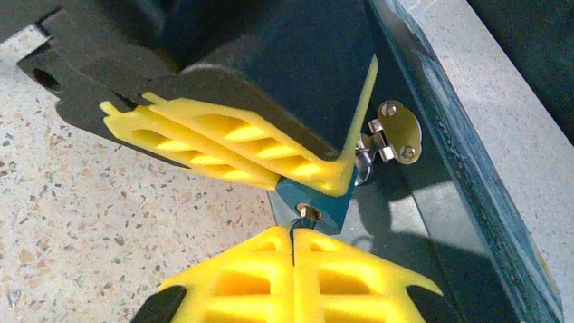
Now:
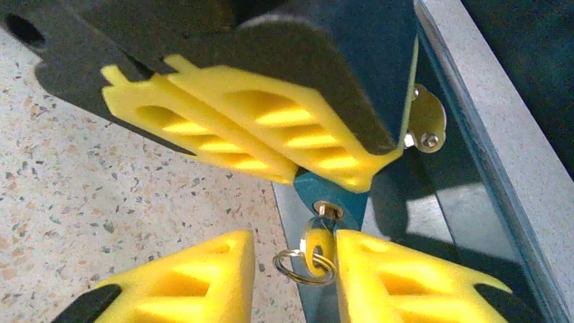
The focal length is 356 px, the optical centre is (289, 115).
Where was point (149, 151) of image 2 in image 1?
[155, 171]
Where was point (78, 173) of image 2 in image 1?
[91, 193]
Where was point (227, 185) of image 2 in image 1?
[228, 198]
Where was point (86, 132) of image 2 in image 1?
[98, 156]
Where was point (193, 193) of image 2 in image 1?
[195, 207]
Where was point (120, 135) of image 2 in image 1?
[128, 157]
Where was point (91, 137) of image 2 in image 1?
[102, 160]
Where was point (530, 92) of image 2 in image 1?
[545, 89]
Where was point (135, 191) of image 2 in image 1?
[142, 208]
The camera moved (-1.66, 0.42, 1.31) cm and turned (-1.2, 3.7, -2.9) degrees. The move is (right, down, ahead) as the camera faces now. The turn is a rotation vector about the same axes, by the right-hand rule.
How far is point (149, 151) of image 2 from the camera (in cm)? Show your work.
In image 1: (155, 171)
Lens distortion: small
With the camera's turn undone = (155, 171) rotated by (1.2, -3.7, 2.9) degrees = (126, 157)
Disparity in x = 126 - 149 = -23 px
Pixels from centre = 126 - 289 = -163 px
Depth = (focal length * move right - pixels from centre * move ahead) / disparity = (356 * (-1.66) - (-163) * 1.31) / (-23) = (-590.96 - (-213.53)) / (-23) = -377.43 / (-23) = 16.4 cm
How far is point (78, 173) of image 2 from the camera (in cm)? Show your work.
In image 1: (91, 193)
Lens distortion: small
With the camera's turn undone = (91, 193) rotated by (1.2, -3.7, 2.9) degrees = (57, 177)
Disparity in x = 57 - 78 = -21 px
Pixels from centre = 57 - 289 = -232 px
Depth = (focal length * move right - pixels from centre * move ahead) / disparity = (356 * (-1.66) - (-232) * 1.31) / (-21) = (-590.96 - (-303.92)) / (-21) = -287.04 / (-21) = 13.7 cm
